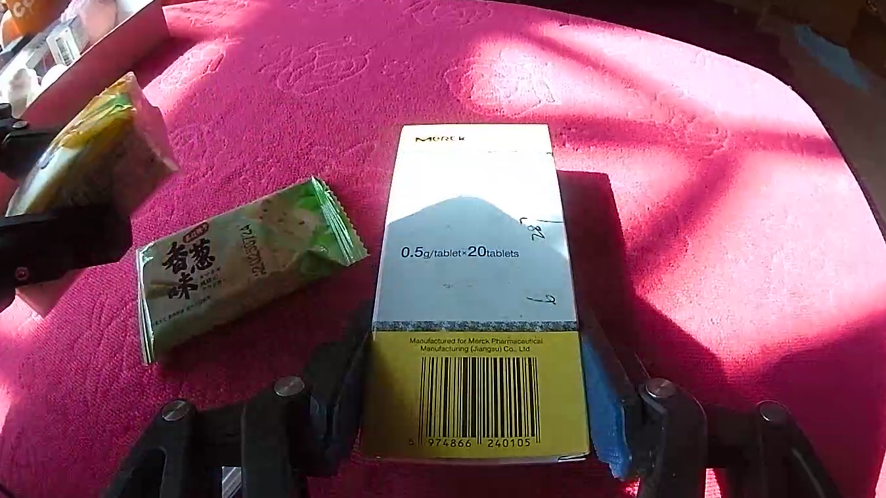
would the yellow-ended white carton at pixel 475,372 be more than 0.1 meters across
Format: JSON
Answer:
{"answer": false}
What's the depth to the yellow-ended white carton at pixel 475,372 in m? Format: JSON
Answer:
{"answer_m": 0.09}
Range to the green sachet at pixel 205,274 in m? Format: JSON
Answer:
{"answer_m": 0.11}
Checking: how far is the green sachet at pixel 205,274 from the yellow-ended white carton at pixel 475,372 in m? Format: JSON
Answer:
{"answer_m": 0.10}
